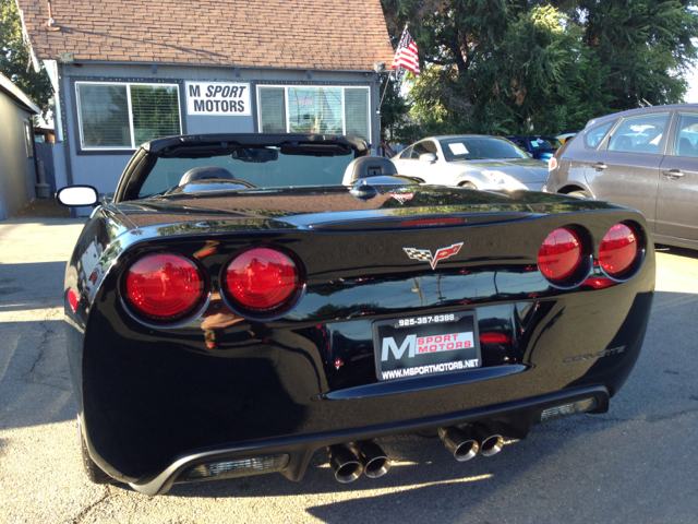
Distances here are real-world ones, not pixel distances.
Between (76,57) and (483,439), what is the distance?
13047 millimetres

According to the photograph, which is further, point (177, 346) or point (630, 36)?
point (630, 36)

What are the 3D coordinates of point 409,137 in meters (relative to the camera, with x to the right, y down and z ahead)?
(2.47, -5.10, 23.25)

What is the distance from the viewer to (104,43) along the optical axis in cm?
1277

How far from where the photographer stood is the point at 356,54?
14641 millimetres

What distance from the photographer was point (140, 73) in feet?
42.9

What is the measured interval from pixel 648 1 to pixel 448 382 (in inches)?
1104

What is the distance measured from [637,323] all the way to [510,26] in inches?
869

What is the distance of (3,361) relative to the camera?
3.73 m

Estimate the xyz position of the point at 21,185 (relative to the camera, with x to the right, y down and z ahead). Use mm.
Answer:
(-9060, -2126, 15750)

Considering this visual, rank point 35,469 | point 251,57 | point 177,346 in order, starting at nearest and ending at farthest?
point 177,346 < point 35,469 < point 251,57

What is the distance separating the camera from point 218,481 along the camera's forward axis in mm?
2320

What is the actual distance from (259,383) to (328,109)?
13.6m

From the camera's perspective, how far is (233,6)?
1497cm

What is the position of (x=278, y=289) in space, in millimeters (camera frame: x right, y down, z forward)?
(-208, 82, 1688)

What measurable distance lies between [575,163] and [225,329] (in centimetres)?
608

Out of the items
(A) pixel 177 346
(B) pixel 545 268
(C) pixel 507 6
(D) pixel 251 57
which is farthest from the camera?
(C) pixel 507 6

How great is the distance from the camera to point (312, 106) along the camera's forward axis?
14.5 m

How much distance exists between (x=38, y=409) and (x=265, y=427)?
1945 mm

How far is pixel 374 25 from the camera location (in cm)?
1565

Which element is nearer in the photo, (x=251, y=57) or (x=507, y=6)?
(x=251, y=57)

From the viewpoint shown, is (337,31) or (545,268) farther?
(337,31)

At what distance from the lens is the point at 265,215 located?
1890 millimetres
